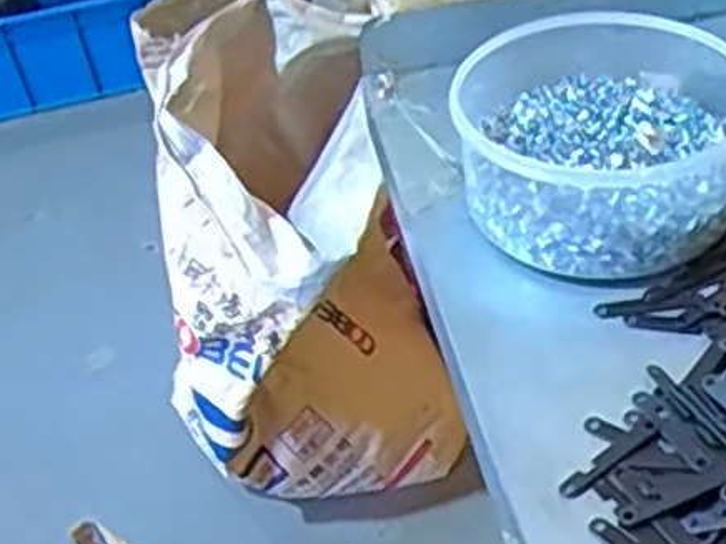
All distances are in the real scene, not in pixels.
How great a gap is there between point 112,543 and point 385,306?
0.492m

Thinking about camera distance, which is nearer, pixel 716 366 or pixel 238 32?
pixel 716 366

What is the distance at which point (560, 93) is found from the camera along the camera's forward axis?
57.2 centimetres

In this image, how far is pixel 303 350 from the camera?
1382 millimetres

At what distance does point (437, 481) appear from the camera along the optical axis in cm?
145.4

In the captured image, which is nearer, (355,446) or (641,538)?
(641,538)

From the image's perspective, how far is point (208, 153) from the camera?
108.1 centimetres

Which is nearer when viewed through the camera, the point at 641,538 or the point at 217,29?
the point at 641,538

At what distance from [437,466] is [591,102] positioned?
95.0 cm

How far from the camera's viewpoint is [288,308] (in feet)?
3.620

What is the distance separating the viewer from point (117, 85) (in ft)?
7.925

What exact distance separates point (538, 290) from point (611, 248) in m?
0.043

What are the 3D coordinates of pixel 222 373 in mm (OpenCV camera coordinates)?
(-152, 111, 1199)

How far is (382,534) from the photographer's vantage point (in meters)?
1.455

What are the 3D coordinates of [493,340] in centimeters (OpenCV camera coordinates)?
(6.1, 3.2, 49.9)

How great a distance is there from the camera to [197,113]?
1.227m

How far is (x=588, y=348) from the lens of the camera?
483 mm

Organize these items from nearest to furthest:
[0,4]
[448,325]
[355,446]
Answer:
[448,325]
[355,446]
[0,4]

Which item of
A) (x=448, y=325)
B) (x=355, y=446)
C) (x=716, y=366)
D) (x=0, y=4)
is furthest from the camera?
(x=0, y=4)

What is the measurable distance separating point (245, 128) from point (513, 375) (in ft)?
2.881

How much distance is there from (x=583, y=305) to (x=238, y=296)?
2.173ft

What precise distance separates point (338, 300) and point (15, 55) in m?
1.214

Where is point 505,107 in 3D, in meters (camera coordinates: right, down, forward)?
(0.077, -0.089, 0.574)
